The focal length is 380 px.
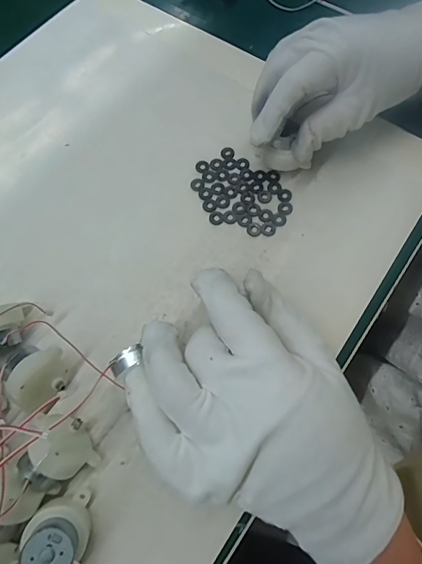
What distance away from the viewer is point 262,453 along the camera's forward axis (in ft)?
0.62

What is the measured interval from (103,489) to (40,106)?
295mm

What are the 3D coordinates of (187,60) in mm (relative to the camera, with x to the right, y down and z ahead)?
(-21, -199, 324)

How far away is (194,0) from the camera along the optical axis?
364 mm

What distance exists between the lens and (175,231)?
0.915 feet

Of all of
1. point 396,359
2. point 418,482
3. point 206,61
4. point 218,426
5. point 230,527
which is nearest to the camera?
point 218,426

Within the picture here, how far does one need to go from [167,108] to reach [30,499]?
0.28 metres

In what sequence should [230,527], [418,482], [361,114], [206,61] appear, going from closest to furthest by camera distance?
[230,527] < [361,114] < [418,482] < [206,61]

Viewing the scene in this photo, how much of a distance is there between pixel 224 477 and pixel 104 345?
11.3 cm

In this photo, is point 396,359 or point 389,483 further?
point 396,359

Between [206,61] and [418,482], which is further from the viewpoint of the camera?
[206,61]

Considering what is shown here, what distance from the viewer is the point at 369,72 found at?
0.23m

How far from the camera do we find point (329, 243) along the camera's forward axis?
0.27 m

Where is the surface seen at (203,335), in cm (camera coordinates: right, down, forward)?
(-0.3, 2.8, 21.1)

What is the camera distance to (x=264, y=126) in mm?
249

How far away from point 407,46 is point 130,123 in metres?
0.21

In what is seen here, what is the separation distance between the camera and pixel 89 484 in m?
0.23

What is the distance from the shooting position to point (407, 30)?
0.23m

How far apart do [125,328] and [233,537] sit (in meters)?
0.13

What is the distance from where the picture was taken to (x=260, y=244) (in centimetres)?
27.0

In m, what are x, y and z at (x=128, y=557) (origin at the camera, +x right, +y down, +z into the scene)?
(-0.042, 0.140, 0.217)
